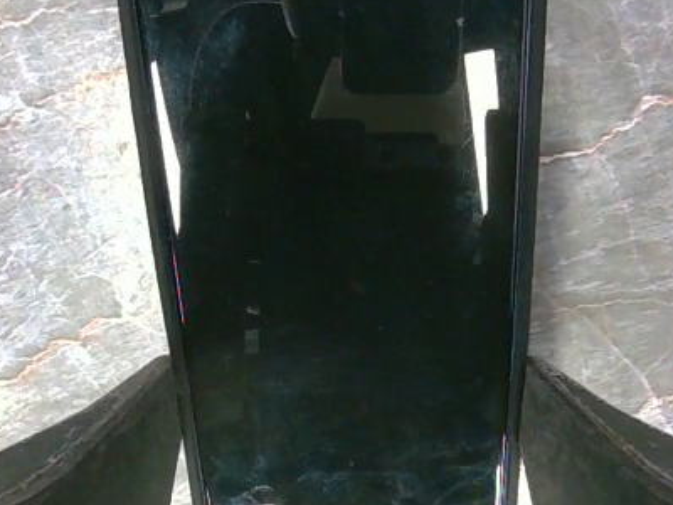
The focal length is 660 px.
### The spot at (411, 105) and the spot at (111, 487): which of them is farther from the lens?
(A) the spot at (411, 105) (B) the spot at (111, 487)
A

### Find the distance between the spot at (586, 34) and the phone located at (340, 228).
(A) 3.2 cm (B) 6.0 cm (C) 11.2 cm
B

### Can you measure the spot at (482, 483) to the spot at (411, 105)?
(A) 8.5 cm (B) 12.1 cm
A

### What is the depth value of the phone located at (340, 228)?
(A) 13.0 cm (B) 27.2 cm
A

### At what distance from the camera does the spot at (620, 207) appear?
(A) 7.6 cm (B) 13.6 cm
B

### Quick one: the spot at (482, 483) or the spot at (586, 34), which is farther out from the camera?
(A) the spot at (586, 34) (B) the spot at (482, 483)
B

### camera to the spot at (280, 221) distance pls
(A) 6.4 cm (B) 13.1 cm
B

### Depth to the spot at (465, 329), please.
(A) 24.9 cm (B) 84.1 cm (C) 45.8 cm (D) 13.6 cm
D

